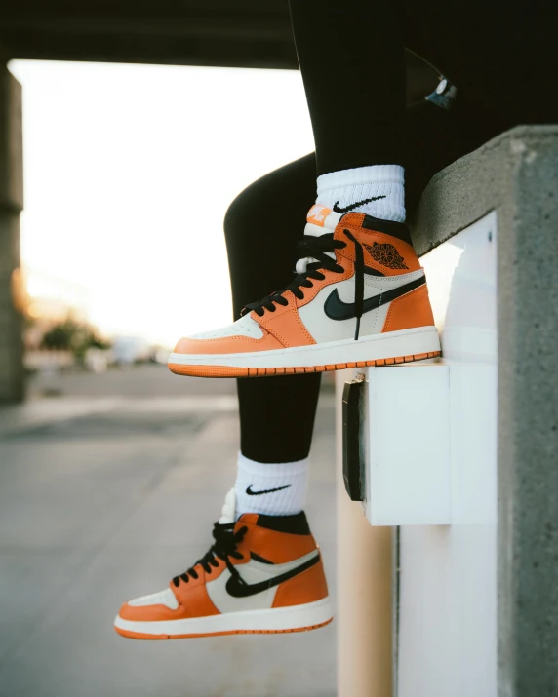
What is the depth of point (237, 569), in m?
0.92
